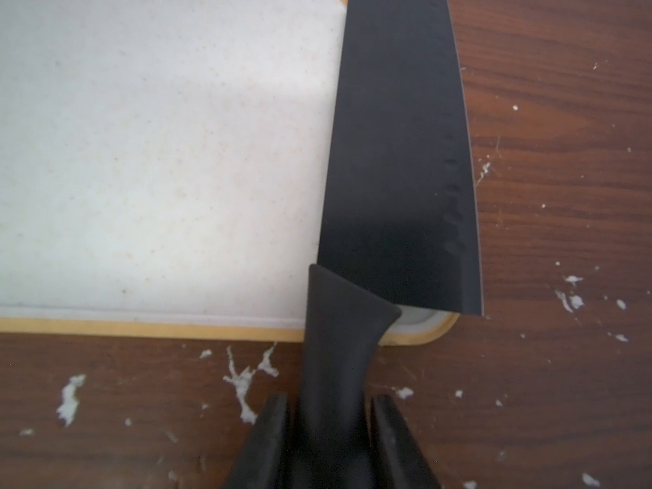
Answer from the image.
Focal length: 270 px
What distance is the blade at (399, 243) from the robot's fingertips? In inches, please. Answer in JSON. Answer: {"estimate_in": 2.5}
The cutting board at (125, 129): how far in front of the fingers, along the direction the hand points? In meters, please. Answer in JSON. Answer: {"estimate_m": 0.067}
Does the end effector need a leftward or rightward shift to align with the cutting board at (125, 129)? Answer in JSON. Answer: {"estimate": "left"}
